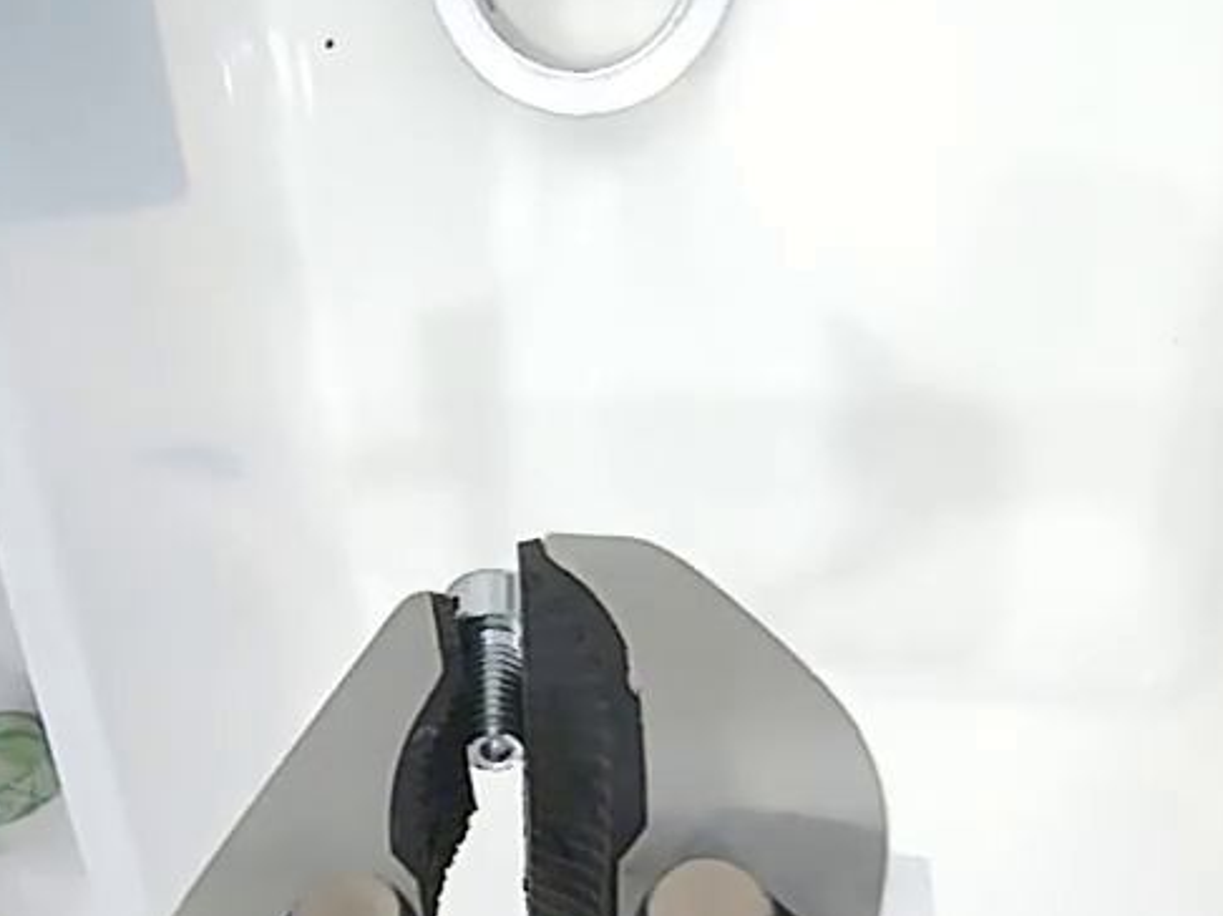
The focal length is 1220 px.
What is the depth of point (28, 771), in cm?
115.7
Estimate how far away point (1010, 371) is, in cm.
21.9
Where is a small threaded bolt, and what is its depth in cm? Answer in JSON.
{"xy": [504, 610], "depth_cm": 12.8}
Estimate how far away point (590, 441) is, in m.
0.238
